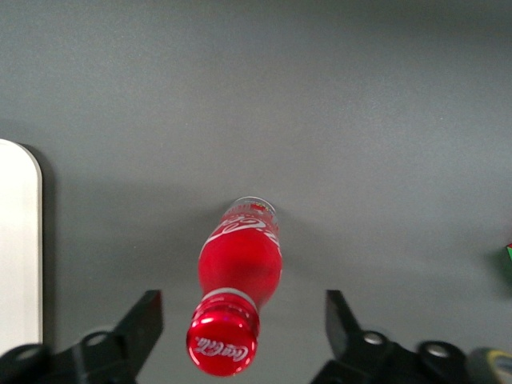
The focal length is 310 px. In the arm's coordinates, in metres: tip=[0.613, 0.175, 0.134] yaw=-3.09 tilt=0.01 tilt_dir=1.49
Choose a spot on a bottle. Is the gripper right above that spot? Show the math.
Bottle: pixel (238, 297)
Spot straight below the gripper: (240, 298)
Gap right in the image ≈ 0.002 m
Gap up in the image ≈ 0.012 m
Image right, in the arm's axes = (cos(yaw), sin(yaw)) = (cos(-3.09), sin(-3.09)) = (-0.999, -0.052)
Image up, in the arm's axes = (-sin(yaw), cos(yaw)) = (0.052, -0.999)
Move = gap right × image right + gap up × image up = 0.002 × (-0.999, -0.052) + 0.012 × (0.052, -0.999) = (-0.001, -0.012) m
Target = tip + move = (0.613, 0.175) + (-0.001, -0.012) = (0.612, 0.163) m
Length of the move = √((-0.001)² + (-0.012)²) = 0.012 m
Lined up (within 0.02 m)? 0.012 < 0.02, so yes
